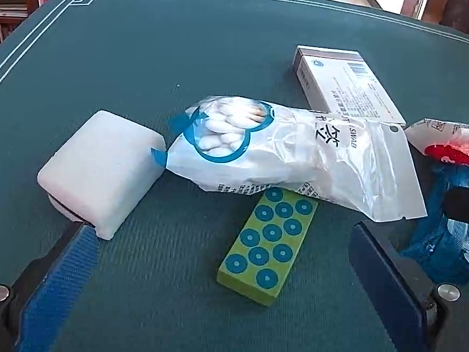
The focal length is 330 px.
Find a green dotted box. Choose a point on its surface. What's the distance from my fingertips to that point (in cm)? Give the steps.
Where the fingertips would meet: at (224, 216), depth ≈ 13.1 cm
Green dotted box: at (256, 264), depth ≈ 13.8 cm
Ahead = object depth - fingertip depth = 13.8 - 13.1 = 0.7 cm
Right of the fingertips ≈ 1.4 cm
Down from the fingertips ≈ 2.5 cm
Total distance = √(ahead² + right² + down²) = √(0.7² + 1.4² + 2.5²) = 2.9 cm
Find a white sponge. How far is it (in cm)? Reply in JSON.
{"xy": [103, 171], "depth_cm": 15.1}
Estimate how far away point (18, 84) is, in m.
0.237
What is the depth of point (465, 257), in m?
0.133
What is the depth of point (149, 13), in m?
0.348
